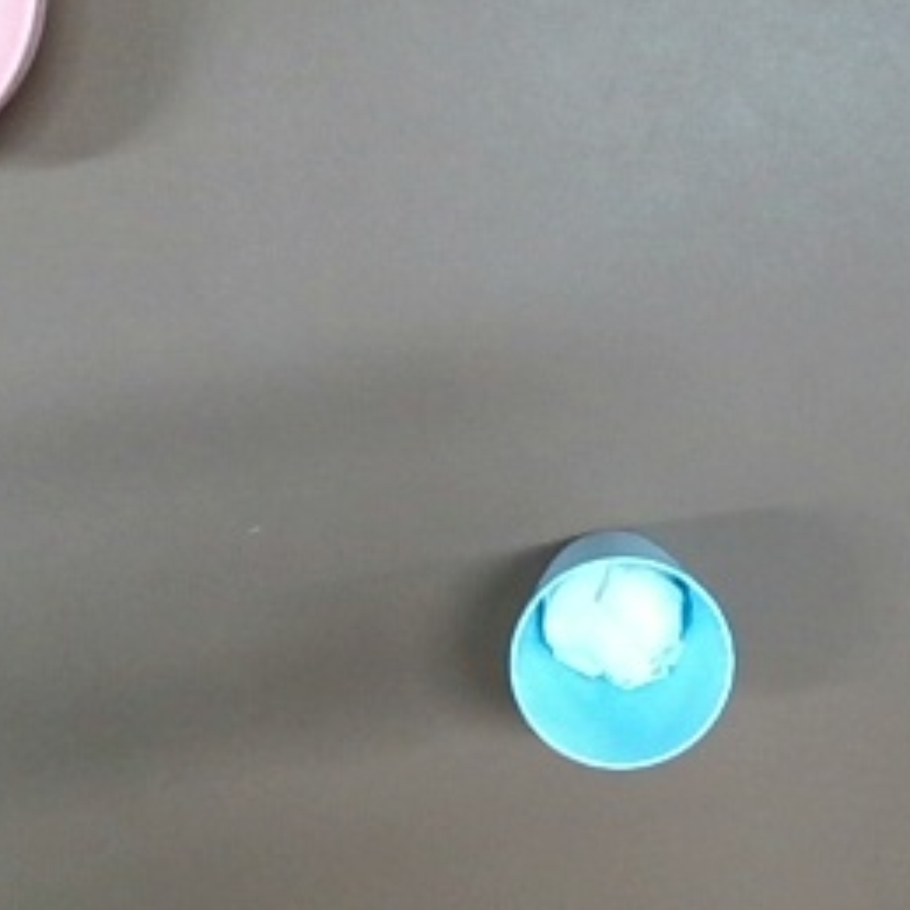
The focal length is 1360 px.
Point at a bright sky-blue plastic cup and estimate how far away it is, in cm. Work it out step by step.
Location: (603, 722)
Endpoints: (543, 739), (692, 577)
Apparent size = √((692 − 543)² + (739 − 577)²) = 220 px
Actual size ≈ 8.2 cm
Depth = focal length × actual size ÷ apparent size = 1360 × 8.2 ÷ 220 = 50.7 cm
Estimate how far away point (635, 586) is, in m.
0.523
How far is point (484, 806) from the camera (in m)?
0.569
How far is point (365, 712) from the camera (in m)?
0.558
